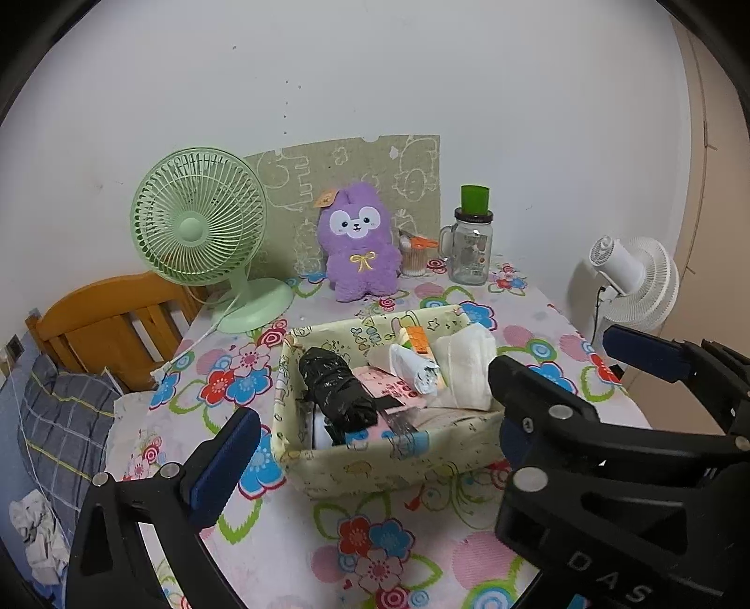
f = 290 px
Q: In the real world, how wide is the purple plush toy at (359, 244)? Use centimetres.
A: Around 12.8 centimetres.
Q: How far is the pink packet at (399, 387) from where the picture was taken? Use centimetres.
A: Around 26.1 centimetres.
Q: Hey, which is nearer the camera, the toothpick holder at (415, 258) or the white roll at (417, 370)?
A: The white roll.
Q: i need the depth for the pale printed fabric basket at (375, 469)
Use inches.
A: Around 7.8 inches.
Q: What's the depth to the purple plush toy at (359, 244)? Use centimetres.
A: Around 48.5 centimetres.
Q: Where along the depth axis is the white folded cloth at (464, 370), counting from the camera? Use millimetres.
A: Around 235 millimetres.
